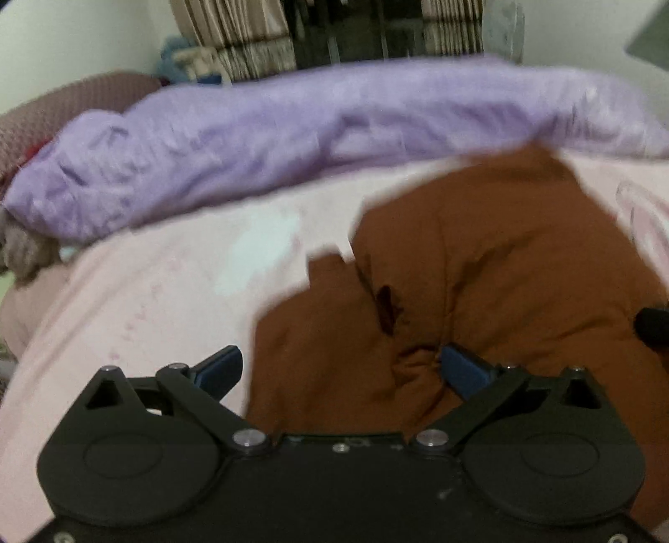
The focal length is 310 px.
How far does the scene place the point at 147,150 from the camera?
0.559m

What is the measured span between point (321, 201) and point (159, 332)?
0.248 m

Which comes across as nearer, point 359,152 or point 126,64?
point 359,152

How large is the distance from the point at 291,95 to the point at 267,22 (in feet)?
5.428

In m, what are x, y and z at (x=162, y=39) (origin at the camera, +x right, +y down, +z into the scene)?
(-1.400, -1.826, 1.583)

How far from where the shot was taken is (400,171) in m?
0.418

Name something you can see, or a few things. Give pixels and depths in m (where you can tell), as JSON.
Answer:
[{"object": "rumpled purple duvet", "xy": [292, 138], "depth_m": 0.449}, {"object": "pink bed sheet", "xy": [167, 284], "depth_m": 0.322}, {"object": "maroon pillow", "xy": [62, 109]}, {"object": "large brown garment", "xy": [494, 267]}]

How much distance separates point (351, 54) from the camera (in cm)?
269.5

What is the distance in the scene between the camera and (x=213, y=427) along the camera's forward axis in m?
0.061

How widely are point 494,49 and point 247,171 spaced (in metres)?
2.271

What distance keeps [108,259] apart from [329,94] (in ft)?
1.756

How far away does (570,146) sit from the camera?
0.406 metres

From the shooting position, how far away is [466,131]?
43.2cm

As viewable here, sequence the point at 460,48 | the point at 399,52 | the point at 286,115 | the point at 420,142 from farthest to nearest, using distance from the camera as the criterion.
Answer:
the point at 399,52 → the point at 460,48 → the point at 286,115 → the point at 420,142

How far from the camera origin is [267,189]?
0.434 meters

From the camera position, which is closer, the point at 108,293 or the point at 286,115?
the point at 108,293

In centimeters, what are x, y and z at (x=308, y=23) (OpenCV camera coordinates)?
(-33.7, -243.7, 227.5)

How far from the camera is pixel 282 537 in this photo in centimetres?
3.4
